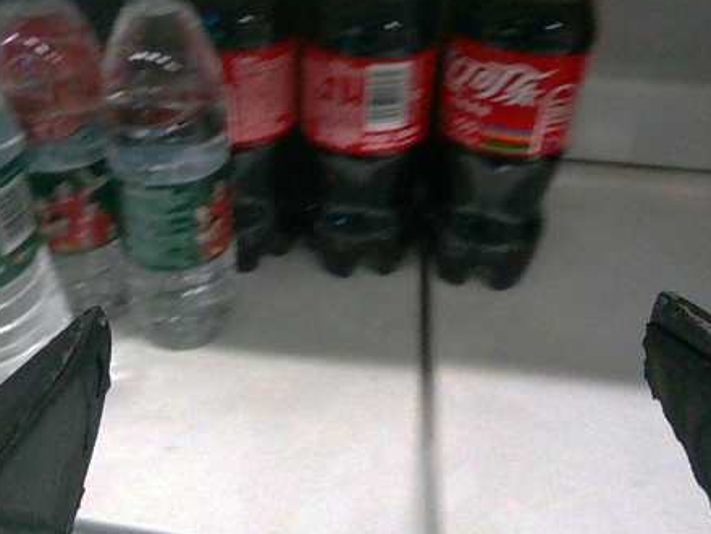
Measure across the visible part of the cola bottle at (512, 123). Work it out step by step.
Actual size ≈ 6.9 cm
Edge pixels: (439, 112), (565, 131)
Apparent size = √((565 − 439)² + (131 − 112)²) = 127 px
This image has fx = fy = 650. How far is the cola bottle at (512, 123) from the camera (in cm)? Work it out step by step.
Depth = focal length × actual size / apparent size = 650 × 6.9 / 127 = 35.3 cm
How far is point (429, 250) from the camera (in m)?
0.451
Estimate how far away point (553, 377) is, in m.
0.357
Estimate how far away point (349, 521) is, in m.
0.293
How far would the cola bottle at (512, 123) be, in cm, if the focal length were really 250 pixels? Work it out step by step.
Depth = focal length × actual size / apparent size = 250 × 6.9 / 127 = 13.6 cm
